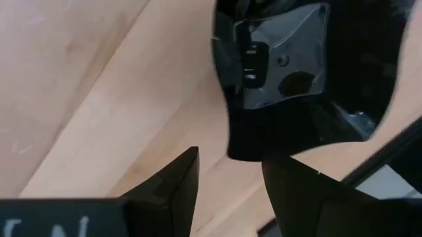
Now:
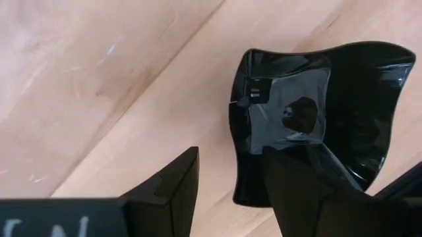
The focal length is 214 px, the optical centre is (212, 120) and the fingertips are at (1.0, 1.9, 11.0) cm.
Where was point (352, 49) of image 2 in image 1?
out of view
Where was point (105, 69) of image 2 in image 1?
[73, 17]
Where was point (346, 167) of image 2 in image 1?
[351, 113]
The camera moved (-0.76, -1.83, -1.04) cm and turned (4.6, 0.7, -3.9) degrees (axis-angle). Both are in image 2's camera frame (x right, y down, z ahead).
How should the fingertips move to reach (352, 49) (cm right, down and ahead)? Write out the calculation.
Match in image 1: out of view, so can't triangulate
Depth ≈ 9.4 cm
Right of the camera = (x - centre x) × depth / focal length = (352 - 212) × 9.4 / 214 = 6.1 cm
Down from the camera = (y - centre y) × depth / focal length = (49 - 120) × 9.4 / 214 = -3.1 cm
Offset = (right, down, depth) - fingertips = (6.1, -3.1, 9.4) - (1.0, 1.9, 11.0) = (5.1, -5.0, -1.6) cm
Between the fingers? no
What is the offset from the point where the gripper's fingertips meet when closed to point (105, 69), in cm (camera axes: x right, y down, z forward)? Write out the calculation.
Match in image 1: (73, 17)
Lens distortion: small
Without the rotation = (73, 17) rotated by (-4.6, -0.7, 3.9) degrees = (81, 28)
Shift in y = 28 - 69 = -41 px
Pixels from centre = 28 - 120 = -92 px
Depth = (focal length × move down - pixels from centre × move ahead) / shift = (214 × (-1.83) - (-92) × (-1.04)) / (-41) = (-391.62 - 95.68) / (-41) = -487.3 / (-41) = 11.9 cm
Right of the camera = (x - centre x) × depth / focal length = (105 - 212) × 11.9 / 214 = -6.0 cm
Down from the camera = (y - centre y) × depth / focal length = (69 - 120) × 11.9 / 214 = -2.8 cm
Offset = (right, down, depth) - fingertips = (-6.0, -2.8, 11.9) - (1.0, 1.9, 11.0) = (-7.0, -4.7, 0.9) cm
Between the fingers? no
